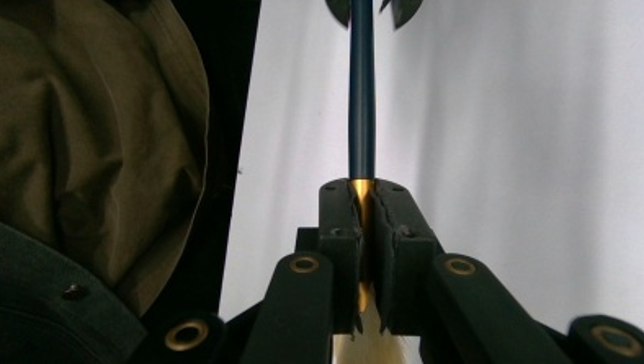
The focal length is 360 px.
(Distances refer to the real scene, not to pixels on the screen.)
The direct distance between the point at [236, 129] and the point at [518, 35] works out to 226 millimeters.
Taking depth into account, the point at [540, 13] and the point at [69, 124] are 325 millimeters apart.
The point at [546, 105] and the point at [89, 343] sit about 384 millimeters from each other.
